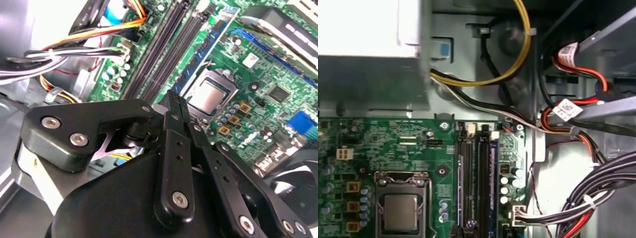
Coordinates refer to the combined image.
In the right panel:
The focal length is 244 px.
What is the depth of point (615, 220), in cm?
25.7
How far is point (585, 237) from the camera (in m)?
0.255
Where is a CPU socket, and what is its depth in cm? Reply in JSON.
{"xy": [401, 210], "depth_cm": 22.3}
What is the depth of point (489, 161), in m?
0.221
